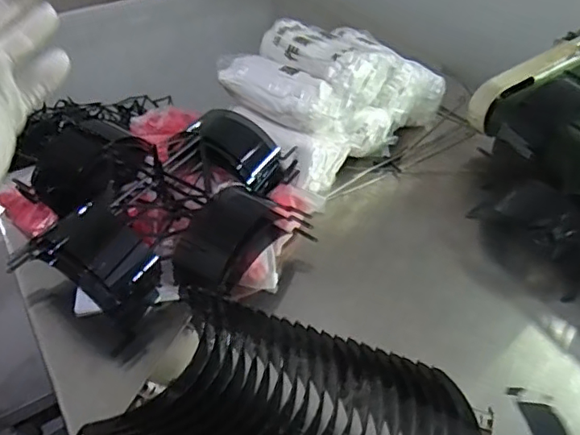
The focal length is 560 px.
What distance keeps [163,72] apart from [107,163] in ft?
3.57

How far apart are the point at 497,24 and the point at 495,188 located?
1057 mm

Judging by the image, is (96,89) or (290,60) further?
(96,89)

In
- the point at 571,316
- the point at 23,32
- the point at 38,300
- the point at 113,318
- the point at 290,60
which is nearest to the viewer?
the point at 23,32

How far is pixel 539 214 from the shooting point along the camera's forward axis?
0.75 metres

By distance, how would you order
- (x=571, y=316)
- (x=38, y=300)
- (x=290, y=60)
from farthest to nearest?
(x=290, y=60)
(x=571, y=316)
(x=38, y=300)

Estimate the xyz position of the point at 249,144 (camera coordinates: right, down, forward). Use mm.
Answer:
(-57, -103, 787)

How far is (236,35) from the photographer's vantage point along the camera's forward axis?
175.5 centimetres

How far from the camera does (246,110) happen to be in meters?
0.86

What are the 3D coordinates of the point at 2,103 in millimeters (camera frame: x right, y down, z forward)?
(-172, -68, 335)

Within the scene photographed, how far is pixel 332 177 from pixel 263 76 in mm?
180

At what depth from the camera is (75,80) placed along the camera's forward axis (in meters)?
1.57

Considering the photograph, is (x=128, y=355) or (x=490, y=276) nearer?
(x=128, y=355)

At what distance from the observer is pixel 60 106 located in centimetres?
155.9

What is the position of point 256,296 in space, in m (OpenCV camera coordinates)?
(-0.041, 0.097, 0.691)

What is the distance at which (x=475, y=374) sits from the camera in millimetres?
587

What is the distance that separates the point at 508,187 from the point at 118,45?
1221 mm

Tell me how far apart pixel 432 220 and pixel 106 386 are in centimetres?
46.9

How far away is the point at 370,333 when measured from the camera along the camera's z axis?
637 mm

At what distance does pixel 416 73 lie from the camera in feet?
2.83

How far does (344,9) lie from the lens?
1864 mm

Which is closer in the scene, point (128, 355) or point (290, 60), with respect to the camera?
point (128, 355)

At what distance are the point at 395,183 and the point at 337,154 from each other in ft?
0.35
